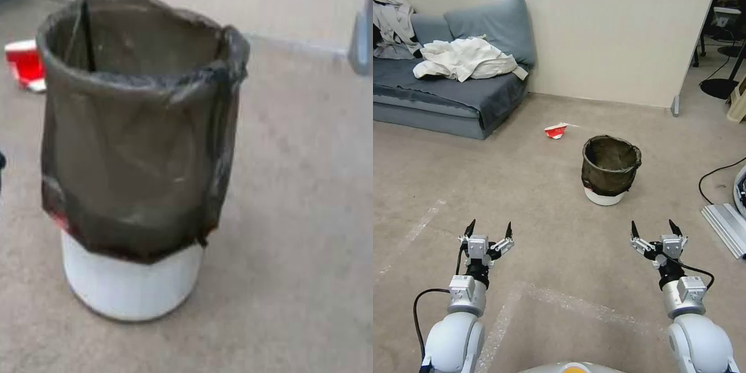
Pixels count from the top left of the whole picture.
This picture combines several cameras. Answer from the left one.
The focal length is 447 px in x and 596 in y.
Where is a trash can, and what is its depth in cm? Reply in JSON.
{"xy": [137, 147], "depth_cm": 45.5}
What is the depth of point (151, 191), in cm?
47.8
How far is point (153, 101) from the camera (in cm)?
42.8
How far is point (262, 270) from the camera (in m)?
0.655
